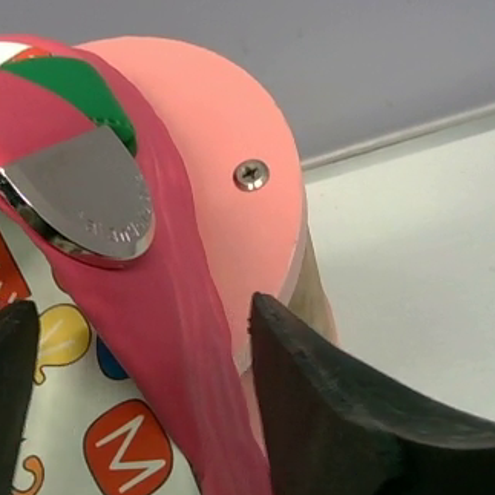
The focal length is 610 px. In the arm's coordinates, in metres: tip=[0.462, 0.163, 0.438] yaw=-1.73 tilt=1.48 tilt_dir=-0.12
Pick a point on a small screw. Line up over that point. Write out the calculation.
Small screw: at (250, 175)
Going straight down, the gripper lands at: (168, 342)
Error right in the image ≈ 0.024 m
Error up in the image ≈ 0.066 m
Image right, in the arm's axes = (cos(yaw), sin(yaw)) = (cos(-1.73), sin(-1.73)) = (-0.159, -0.987)
Image up, in the arm's axes = (-sin(yaw), cos(yaw)) = (0.987, -0.159)
Move = error right × image right + error up × image up = 0.024 × (-0.159, -0.987) + 0.066 × (0.987, -0.159) = (0.061, -0.034) m
Target = tip + move = (0.462, 0.163) + (0.061, -0.034) = (0.523, 0.129) m
Distance to move = √(0.061² + (-0.034)²) = 0.070 m
Lined up before the move (within 0.02 m)? 0.070 ≥ 0.02, so no
